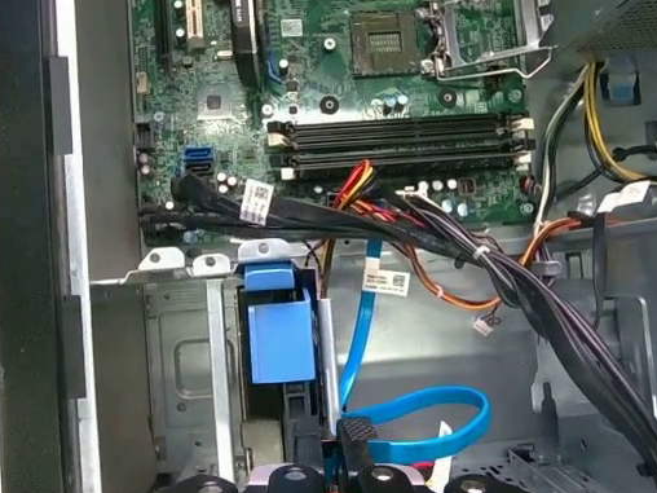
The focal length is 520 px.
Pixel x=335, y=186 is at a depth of 31.2 centimetres.
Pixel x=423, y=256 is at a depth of 33.4 centimetres.
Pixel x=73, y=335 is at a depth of 15.5 centimetres.
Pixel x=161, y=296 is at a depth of 31.9 centimetres.
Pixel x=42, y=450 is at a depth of 14.7 centimetres.
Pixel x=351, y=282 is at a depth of 33.0 centimetres.
